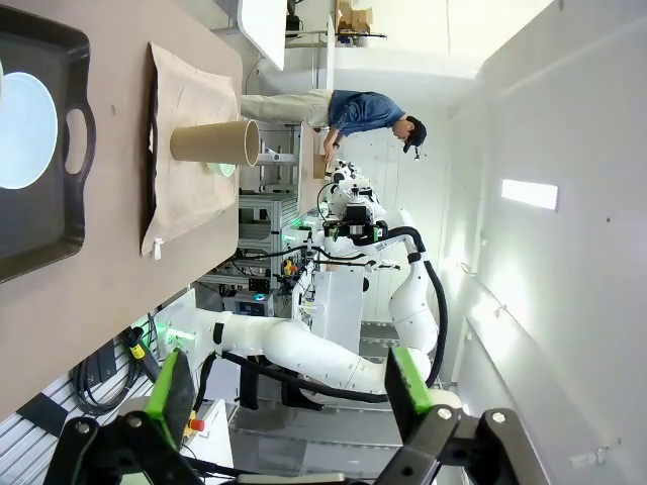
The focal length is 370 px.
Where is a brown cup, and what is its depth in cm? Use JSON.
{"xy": [233, 141], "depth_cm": 61.6}
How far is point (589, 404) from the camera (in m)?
1.696
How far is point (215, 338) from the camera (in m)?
0.937
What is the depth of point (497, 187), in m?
3.774
